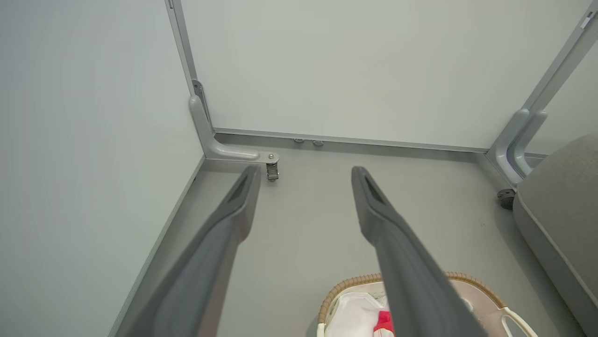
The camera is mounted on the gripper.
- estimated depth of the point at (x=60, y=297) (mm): 253
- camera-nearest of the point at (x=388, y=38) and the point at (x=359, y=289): point at (x=359, y=289)
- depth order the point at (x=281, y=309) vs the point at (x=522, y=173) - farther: point at (x=522, y=173)
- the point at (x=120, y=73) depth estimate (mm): 331
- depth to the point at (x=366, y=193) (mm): 101
